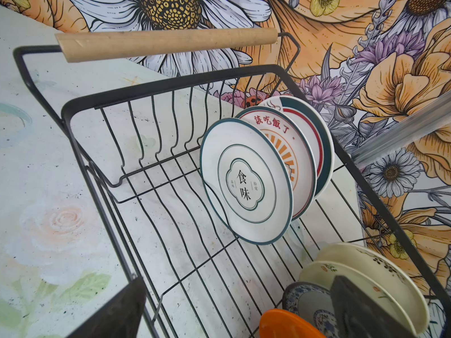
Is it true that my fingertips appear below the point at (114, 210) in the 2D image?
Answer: yes
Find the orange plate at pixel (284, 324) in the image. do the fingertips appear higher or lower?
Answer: higher
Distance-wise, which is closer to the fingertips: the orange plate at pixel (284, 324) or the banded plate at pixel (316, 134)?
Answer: the orange plate
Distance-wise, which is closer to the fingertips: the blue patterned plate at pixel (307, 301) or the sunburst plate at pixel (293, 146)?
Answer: the sunburst plate
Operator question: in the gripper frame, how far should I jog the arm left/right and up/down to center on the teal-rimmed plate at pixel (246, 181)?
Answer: right 13 millimeters; down 41 millimeters
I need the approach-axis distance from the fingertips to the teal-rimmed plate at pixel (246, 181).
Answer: 187 millimeters
